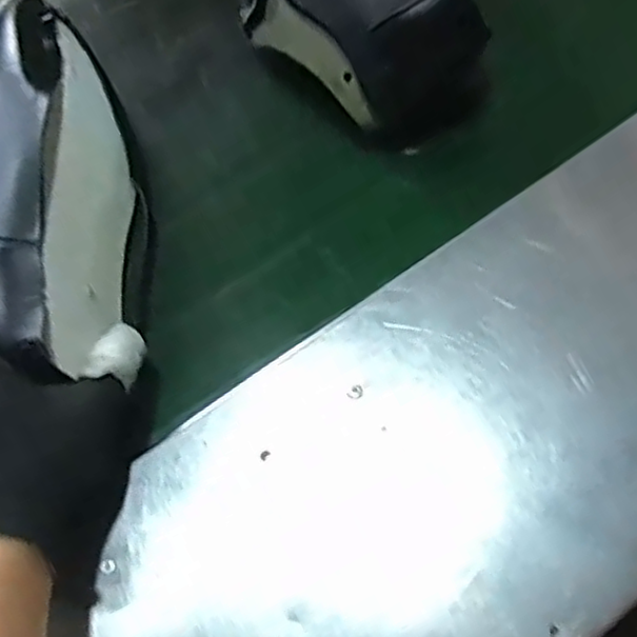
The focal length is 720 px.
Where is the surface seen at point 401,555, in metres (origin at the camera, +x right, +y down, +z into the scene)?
(0.044, 0.125, 0.361)

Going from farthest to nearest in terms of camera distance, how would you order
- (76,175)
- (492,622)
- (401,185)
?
1. (401,185)
2. (76,175)
3. (492,622)

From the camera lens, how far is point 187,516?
0.373 m

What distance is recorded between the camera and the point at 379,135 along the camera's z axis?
1.614 feet

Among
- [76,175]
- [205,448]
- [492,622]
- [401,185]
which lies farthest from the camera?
[401,185]

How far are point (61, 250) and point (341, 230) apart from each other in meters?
0.180

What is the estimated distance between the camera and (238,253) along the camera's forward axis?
19.35 inches

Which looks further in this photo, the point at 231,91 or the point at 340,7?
the point at 231,91

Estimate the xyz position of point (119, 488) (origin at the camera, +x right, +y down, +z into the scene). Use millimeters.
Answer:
(-103, 91, 384)

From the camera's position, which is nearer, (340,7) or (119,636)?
(119,636)

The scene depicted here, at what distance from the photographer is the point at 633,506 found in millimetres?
362

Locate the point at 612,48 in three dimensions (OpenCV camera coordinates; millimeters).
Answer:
(505, -450, 1253)

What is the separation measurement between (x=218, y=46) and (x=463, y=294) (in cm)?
27.3

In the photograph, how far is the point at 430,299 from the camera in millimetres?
425

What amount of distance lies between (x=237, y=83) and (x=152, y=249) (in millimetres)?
146

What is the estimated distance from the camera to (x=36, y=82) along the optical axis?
0.447m

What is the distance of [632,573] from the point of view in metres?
0.347

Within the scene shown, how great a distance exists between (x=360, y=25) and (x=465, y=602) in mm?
345

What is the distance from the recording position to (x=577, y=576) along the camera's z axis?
1.141 ft

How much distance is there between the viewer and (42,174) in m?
0.425

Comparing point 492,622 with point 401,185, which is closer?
point 492,622

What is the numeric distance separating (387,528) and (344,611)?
4.8 cm

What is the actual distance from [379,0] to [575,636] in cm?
39.0
